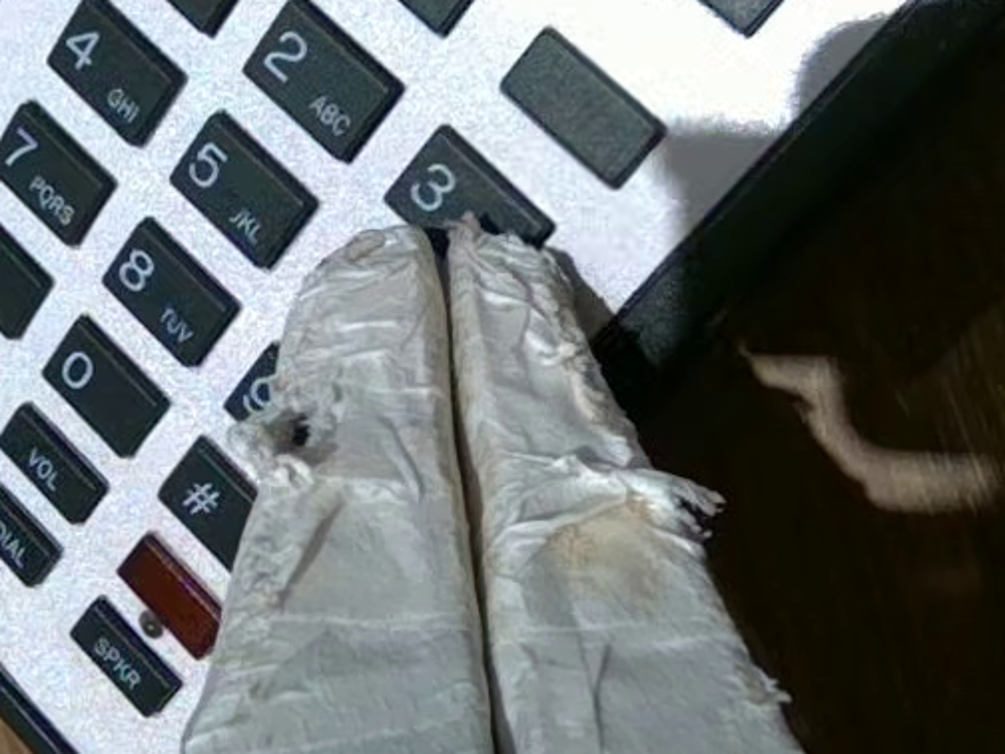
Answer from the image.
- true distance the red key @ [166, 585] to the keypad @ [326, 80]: 60 mm
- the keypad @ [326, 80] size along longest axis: 14 mm
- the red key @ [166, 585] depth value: 146 mm
